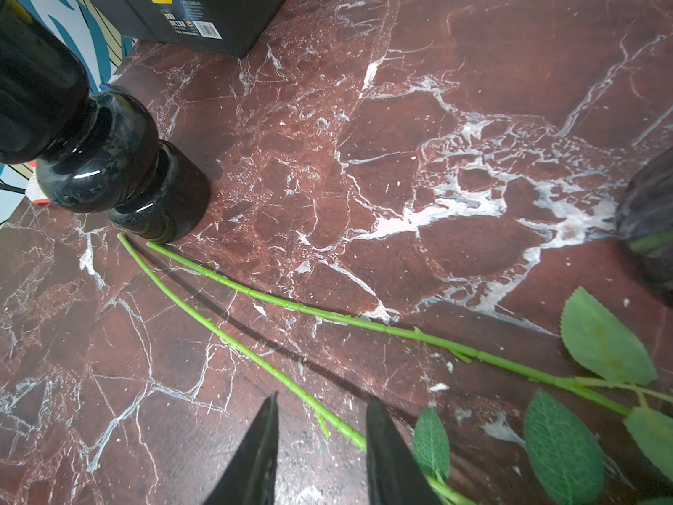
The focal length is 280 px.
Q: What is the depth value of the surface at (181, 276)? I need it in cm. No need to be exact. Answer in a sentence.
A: The estimated depth of the surface at (181, 276) from the camera is 27 centimeters.
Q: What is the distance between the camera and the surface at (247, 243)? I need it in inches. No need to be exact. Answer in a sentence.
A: The z-distance from the camera to the surface at (247, 243) is 10 inches.
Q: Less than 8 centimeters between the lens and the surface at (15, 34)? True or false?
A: false
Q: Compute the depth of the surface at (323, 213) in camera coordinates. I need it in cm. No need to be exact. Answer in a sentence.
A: The depth of the surface at (323, 213) is 25 centimeters.
